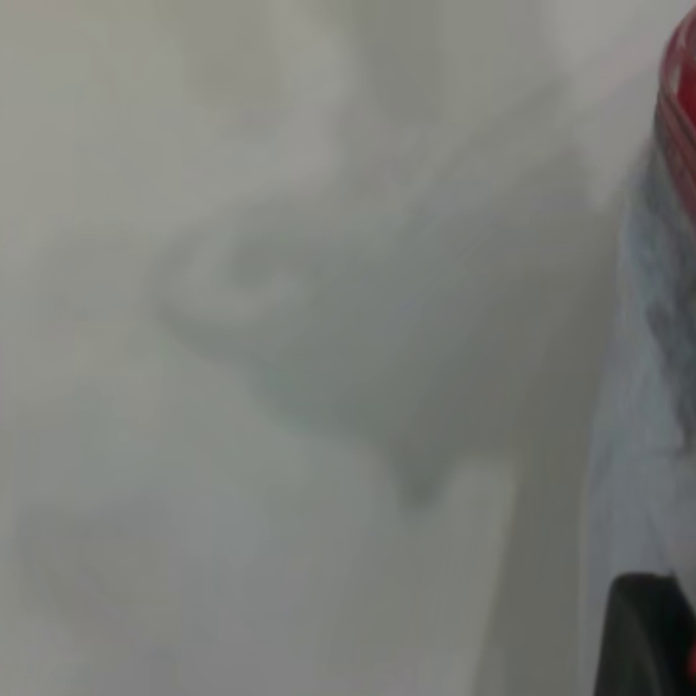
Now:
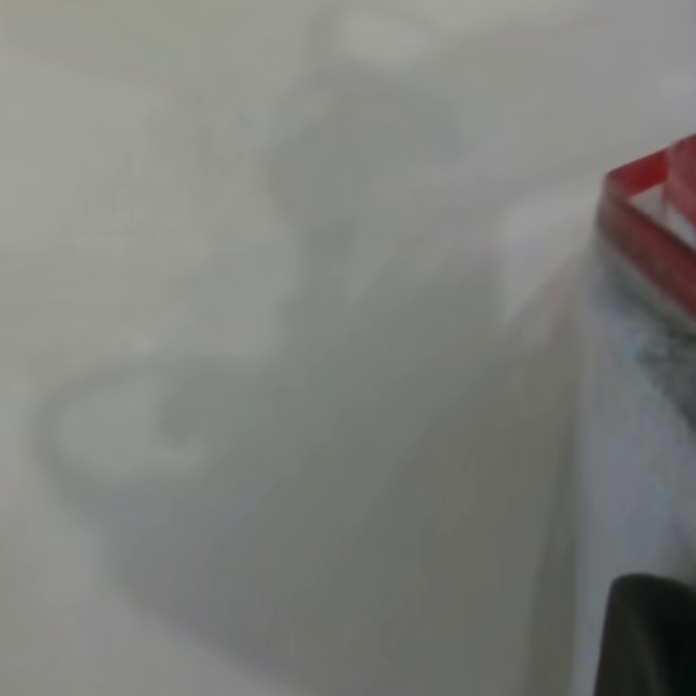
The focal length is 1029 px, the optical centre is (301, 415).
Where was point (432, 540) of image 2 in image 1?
[523, 306]
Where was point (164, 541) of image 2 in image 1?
[271, 359]
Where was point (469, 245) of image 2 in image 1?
[513, 23]
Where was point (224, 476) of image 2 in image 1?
[315, 290]
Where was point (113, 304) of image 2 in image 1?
[182, 160]
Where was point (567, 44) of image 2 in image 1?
out of view
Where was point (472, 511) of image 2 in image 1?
[558, 272]
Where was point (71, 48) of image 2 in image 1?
out of view
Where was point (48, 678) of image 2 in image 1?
[193, 493]
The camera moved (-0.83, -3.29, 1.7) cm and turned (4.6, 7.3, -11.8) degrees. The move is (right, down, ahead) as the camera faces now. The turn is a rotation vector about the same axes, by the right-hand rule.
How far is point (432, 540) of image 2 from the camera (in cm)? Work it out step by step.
In image 1: (523, 306)
Lens distortion: small
Without the rotation = (523, 306) rotated by (-4.6, -7.3, 11.8) degrees = (398, 423)
Disparity in y = 423 - 540 = -117 px
Pixels from centre = 423 - 415 = 8 px
Depth = (focal length · move down - pixels from centre · move ahead) / disparity = (1029 · (-3.29) - 8 · 1.7) / (-117) = (-3385.41 - 13.6) / (-117) = -3399.01 / (-117) = 29.1 cm
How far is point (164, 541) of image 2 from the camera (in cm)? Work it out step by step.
In image 1: (271, 359)
Lens distortion: small
Without the rotation = (271, 359) rotated by (-4.6, -7.3, 11.8) degrees = (143, 422)
Disparity in y = 422 - 541 = -119 px
Pixels from centre = 422 - 415 = 7 px
Depth = (focal length · move down - pixels from centre · move ahead) / disparity = (1029 · (-3.29) - 7 · 1.7) / (-119) = (-3385.41 - 11.9) / (-119) = -3397.31 / (-119) = 28.5 cm
